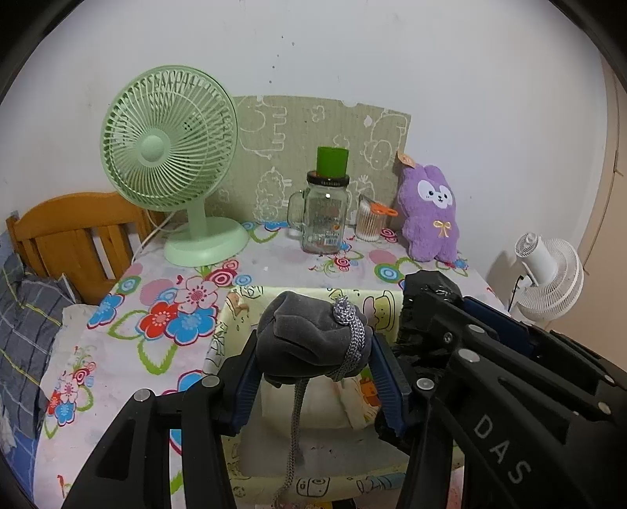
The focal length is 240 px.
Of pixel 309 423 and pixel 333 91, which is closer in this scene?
pixel 309 423

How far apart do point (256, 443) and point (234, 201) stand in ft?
1.572

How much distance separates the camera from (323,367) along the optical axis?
9.6cm

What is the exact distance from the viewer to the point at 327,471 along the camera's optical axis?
0.497 ft

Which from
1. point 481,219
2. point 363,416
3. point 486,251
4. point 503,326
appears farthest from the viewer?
point 486,251

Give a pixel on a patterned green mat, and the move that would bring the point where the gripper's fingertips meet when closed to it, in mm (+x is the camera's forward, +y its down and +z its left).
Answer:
[298, 129], offset (298, -328, 36)

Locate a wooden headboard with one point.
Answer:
(78,231)

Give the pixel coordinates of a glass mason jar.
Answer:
(323, 215)

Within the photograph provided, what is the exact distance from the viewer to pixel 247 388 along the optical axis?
3.09 inches

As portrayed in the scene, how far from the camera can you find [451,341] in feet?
0.300

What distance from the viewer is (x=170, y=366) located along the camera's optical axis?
0.221 m

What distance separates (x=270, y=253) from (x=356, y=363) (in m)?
0.350

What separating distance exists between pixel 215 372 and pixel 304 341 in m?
0.080

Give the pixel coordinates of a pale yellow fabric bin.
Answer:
(235, 309)

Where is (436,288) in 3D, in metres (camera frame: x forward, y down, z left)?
(0.119, 0.008, -0.065)

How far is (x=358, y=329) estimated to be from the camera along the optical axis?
0.347ft

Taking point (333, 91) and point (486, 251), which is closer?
point (333, 91)

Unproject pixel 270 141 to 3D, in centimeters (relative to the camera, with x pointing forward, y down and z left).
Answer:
(43.7, -27.2, 9.3)

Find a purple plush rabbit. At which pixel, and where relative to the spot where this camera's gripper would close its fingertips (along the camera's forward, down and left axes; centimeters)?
(429, 212), offset (29.6, -15.6, -22.4)

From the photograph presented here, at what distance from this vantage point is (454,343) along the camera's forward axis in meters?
0.088

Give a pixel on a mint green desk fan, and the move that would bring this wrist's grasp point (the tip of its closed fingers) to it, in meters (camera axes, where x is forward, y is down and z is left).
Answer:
(173,157), offset (0.105, -0.179, 0.177)

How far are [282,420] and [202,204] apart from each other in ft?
1.209

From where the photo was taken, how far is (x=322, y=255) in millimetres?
435
